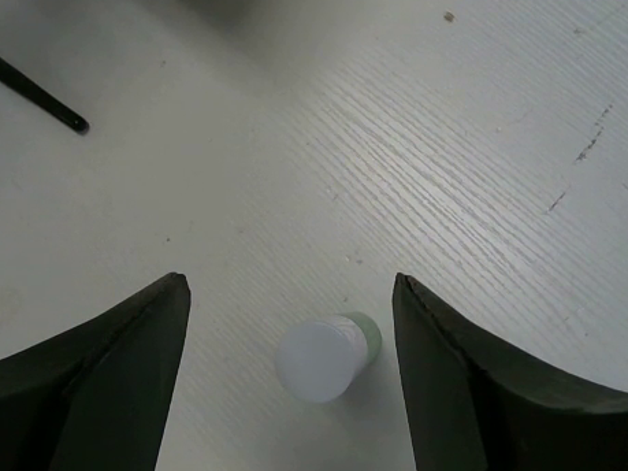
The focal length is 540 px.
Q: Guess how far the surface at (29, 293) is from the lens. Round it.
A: ~36 cm
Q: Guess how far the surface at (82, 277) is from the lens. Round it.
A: ~35 cm
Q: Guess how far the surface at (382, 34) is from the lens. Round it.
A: ~33 cm
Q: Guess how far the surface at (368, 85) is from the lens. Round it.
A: ~33 cm
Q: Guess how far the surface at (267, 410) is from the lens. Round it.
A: ~31 cm
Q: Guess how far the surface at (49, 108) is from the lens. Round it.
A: ~36 cm
